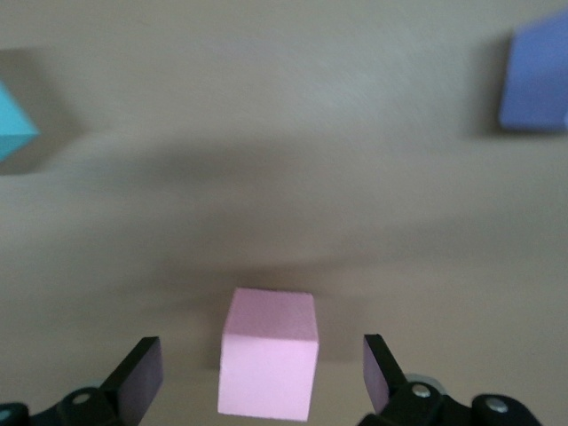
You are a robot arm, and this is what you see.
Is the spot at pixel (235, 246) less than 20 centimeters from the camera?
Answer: No
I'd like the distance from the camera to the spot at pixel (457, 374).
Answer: About 28.5 centimeters
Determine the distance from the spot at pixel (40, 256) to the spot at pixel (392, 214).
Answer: About 26.9 centimeters
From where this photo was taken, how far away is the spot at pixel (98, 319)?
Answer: About 27.6 centimeters
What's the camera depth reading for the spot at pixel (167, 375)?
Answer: About 28.9 centimeters
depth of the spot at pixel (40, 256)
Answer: About 26.2 centimeters
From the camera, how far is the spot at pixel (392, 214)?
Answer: About 25.0 centimeters
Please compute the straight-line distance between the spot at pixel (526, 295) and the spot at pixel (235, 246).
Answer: About 22.9 centimeters
